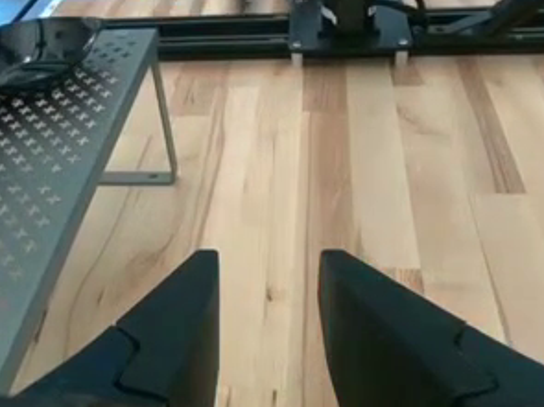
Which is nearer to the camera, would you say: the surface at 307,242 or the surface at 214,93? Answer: the surface at 307,242
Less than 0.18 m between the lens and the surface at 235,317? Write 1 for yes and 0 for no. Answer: 0
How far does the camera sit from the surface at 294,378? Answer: approximately 0.365 m
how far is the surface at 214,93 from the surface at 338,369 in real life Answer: approximately 0.532 m
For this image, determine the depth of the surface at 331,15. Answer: approximately 0.639 m
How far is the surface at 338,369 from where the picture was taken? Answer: approximately 0.097 m
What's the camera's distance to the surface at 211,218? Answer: approximately 0.469 m
